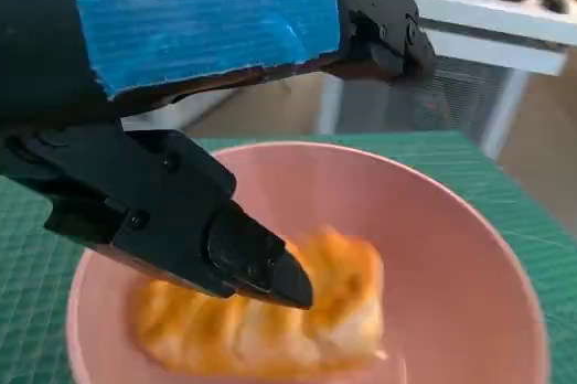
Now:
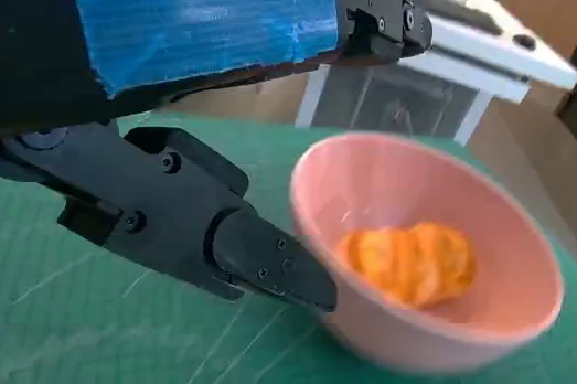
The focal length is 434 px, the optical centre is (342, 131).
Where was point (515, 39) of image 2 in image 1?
[543, 3]
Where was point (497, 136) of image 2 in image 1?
[547, 116]
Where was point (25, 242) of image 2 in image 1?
out of view
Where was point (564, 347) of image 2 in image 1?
out of view
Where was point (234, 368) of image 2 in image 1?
out of view
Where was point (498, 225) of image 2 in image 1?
[469, 253]
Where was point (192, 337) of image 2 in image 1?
out of view
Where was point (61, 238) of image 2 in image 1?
out of view
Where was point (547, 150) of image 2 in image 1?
out of view
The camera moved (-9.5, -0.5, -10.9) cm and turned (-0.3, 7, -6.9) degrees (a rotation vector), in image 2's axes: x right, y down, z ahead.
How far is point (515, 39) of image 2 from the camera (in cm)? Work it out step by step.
Match in image 1: (543, 3)
Lens distortion: small
Without the rotation = (543, 3) rotated by (0.3, -7, 6.9) degrees = (495, 28)
Disparity in x = 495 - 515 = -20 px
Pixels from centre = 495 - 342 = 153 px
Depth = (focal length * move right - pixels from centre * move ahead) / disparity = (434 * (-9.5) - 153 * (-10.9)) / (-20) = (-4123 - (-1667.7)) / (-20) = -2455.3 / (-20) = 122.8 cm
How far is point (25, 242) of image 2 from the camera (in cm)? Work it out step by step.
Match in image 1: out of view, so can't triangulate
Estimated depth ~ 27.8 cm
